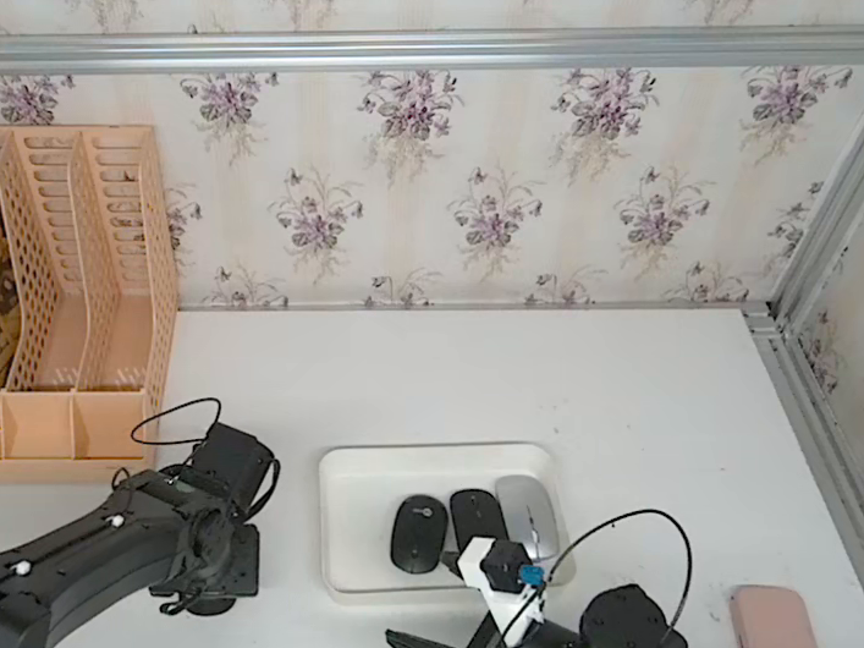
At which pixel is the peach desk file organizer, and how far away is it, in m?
(3, 300), 1.066 m
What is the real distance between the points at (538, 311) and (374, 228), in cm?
26.8
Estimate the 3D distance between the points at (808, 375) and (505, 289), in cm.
42.9
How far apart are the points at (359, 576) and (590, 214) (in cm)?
56.4
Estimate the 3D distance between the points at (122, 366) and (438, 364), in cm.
41.4
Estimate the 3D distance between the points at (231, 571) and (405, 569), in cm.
21.7
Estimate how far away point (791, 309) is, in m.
1.25
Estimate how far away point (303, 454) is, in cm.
104.7
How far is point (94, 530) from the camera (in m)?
0.59
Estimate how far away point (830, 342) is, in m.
1.20
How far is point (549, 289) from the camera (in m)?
1.26
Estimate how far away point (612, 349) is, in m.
1.21
